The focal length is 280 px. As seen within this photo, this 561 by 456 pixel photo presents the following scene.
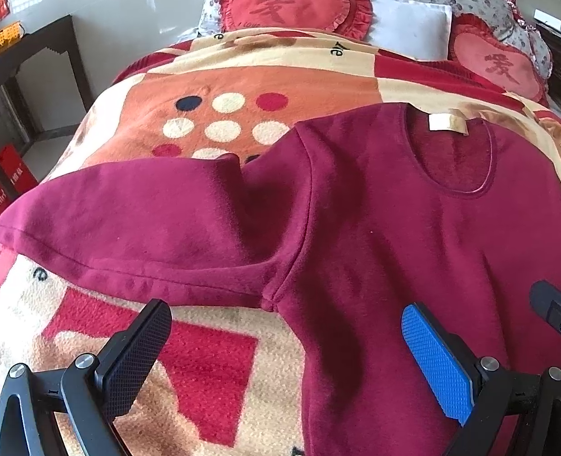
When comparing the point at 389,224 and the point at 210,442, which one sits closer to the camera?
the point at 210,442

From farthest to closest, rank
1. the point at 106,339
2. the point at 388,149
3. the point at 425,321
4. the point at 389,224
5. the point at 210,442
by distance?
the point at 388,149, the point at 389,224, the point at 106,339, the point at 210,442, the point at 425,321

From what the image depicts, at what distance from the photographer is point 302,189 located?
22.3cm

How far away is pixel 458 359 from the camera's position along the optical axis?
0.07 meters

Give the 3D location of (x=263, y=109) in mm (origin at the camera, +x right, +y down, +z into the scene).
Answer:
(-19, -129, 285)

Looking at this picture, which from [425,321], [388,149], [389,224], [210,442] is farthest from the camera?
[388,149]

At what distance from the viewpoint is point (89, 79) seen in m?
1.21

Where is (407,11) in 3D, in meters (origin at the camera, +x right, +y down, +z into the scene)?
(0.359, -0.620, 0.554)

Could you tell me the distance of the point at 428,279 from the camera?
187mm

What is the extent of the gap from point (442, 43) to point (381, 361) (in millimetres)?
877

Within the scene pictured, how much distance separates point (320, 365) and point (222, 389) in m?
0.07

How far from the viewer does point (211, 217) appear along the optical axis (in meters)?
0.19

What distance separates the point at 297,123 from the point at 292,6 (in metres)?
0.58

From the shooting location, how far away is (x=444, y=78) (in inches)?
13.39

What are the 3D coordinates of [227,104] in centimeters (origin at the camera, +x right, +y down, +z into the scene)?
(-6.1, -14.1, 29.3)

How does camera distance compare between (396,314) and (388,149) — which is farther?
(388,149)

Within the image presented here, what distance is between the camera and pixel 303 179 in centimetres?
23.0

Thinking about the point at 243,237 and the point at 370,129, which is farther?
the point at 370,129

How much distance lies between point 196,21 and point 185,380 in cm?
139.8

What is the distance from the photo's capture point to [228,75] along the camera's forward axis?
1.065 ft

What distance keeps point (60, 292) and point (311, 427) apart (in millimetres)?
218

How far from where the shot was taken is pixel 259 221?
20.5 centimetres

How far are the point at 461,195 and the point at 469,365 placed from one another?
0.699 feet
